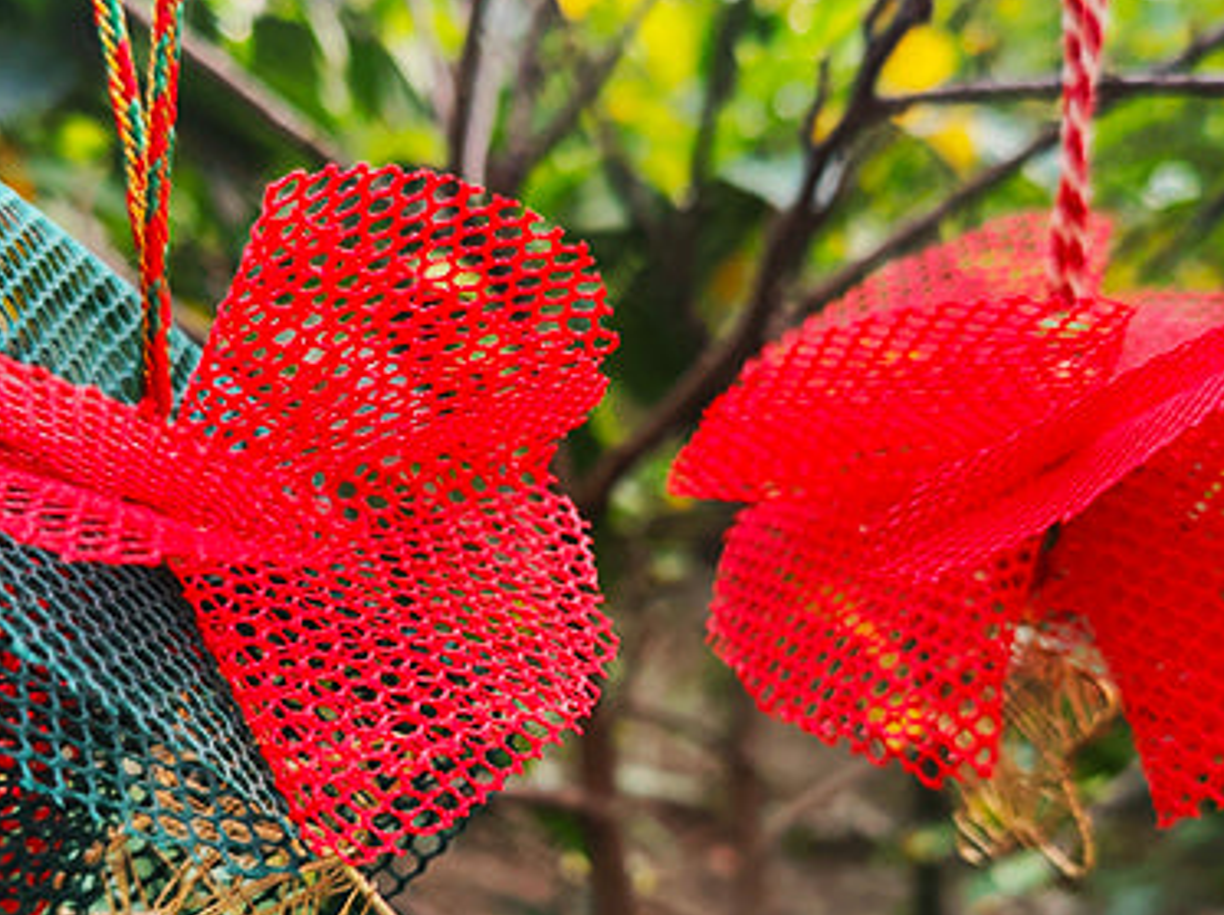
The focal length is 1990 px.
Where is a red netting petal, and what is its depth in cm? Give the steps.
Location: (900, 401)
Edges: (677, 460), (1123, 339)
Apparent span = √((1123 − 677)² + (460 − 339)²) = 462 px
True span ≈ 6.6 cm
Distance = focal length × true span ÷ apparent span = 1990 × 6.6 ÷ 462 = 28.4 cm
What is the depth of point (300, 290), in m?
0.247
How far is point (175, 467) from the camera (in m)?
0.244
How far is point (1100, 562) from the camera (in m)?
0.298
